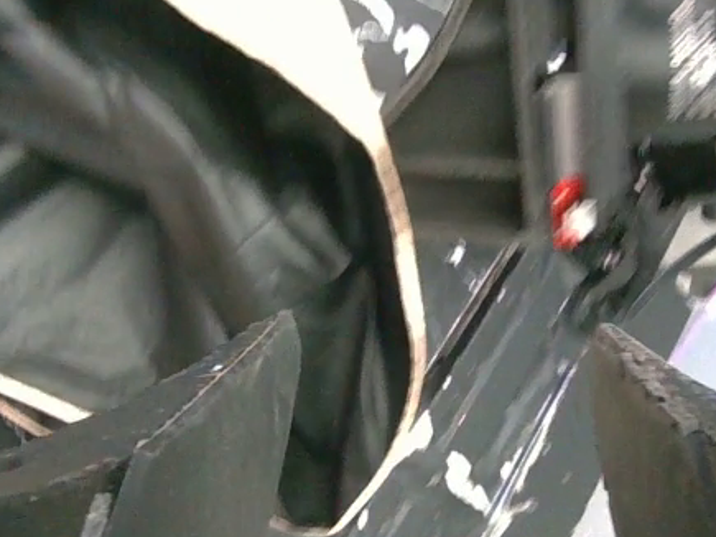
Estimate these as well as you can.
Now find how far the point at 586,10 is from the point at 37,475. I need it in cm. 15.5 cm
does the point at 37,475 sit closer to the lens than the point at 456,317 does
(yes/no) Yes
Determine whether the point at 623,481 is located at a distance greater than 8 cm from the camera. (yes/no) Yes
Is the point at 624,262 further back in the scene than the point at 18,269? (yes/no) Yes
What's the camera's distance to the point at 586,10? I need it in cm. 17.0 cm
